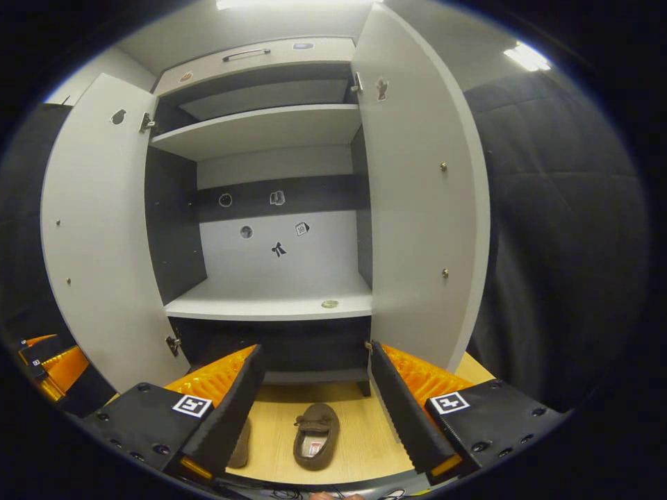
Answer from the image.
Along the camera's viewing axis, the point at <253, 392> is 0.102 m out.
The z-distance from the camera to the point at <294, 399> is 0.448 m.
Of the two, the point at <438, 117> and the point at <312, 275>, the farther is the point at <312, 275>.
